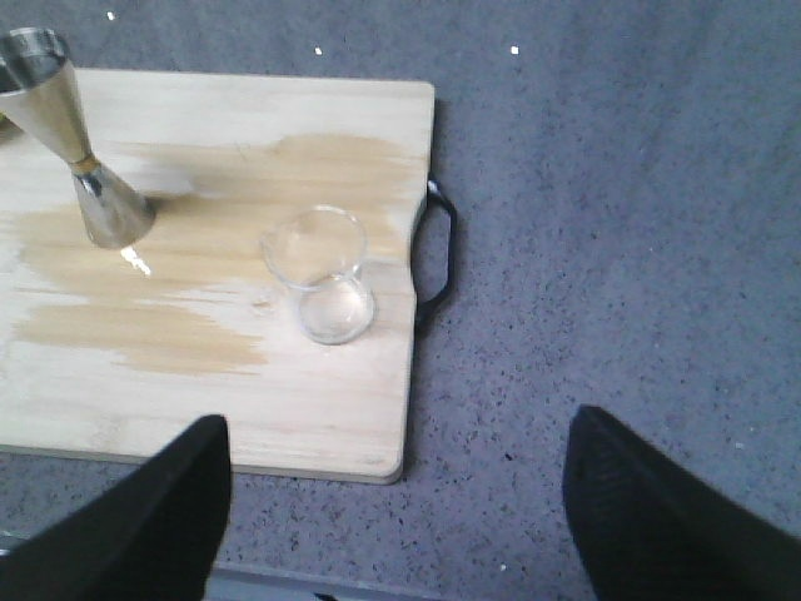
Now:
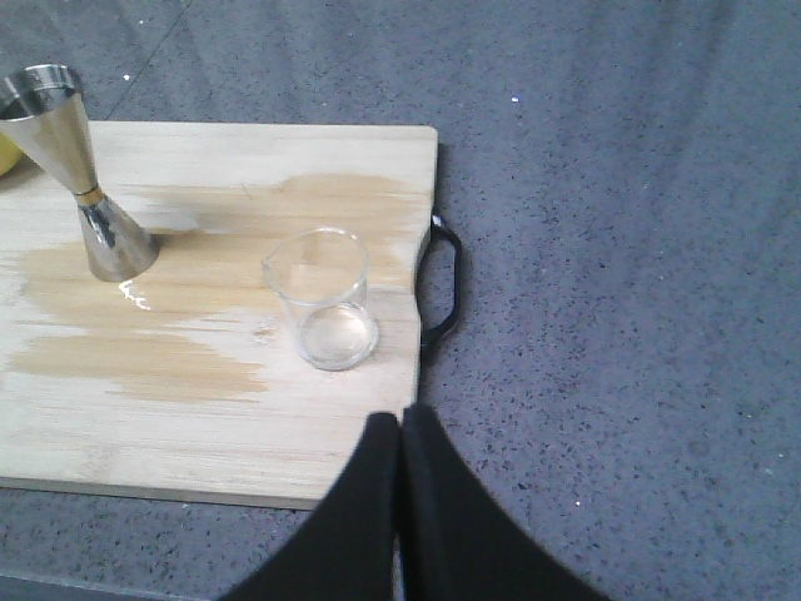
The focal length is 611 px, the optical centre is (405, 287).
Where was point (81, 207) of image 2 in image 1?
[76, 175]
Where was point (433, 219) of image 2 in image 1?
[429, 185]
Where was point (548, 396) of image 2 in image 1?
[536, 369]
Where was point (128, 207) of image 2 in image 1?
[121, 167]
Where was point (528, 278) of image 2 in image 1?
[521, 248]
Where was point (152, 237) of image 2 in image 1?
[147, 201]
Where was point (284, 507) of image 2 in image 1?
[286, 475]
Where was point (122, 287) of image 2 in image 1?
[121, 253]
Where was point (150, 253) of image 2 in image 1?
[147, 218]
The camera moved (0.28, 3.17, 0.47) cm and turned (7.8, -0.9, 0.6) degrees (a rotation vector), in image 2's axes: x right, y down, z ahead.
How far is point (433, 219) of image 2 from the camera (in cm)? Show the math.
In image 1: (429, 185)
Lens distortion: small
Without the rotation = (429, 185) rotated by (-7.8, 0.9, -0.6) degrees = (438, 269)
Parallax in y = 269 − 219 = 50 px
Pixels from centre = 269 − 287 = -18 px
Depth = (focal length × move down − pixels from centre × move ahead) / parallax = (611 × 3.17 − (-18) × 0.47) / 50 = (1936.87 − (-8.46)) / 50 = 1945.33 / 50 = 38.9 cm
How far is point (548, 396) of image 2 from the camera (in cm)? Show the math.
In image 1: (536, 369)
Lens distortion: small
Without the rotation = (536, 369) rotated by (-7.8, 0.9, -0.6) degrees = (551, 455)
Parallax in y = 455 − 396 = 59 px
Pixels from centre = 455 − 287 = 168 px
Depth = (focal length × move down − pixels from centre × move ahead) / parallax = (611 × 3.17 − 168 × 0.47) / 59 = (1936.87 − 78.96) / 59 = 1857.91 / 59 = 31.5 cm
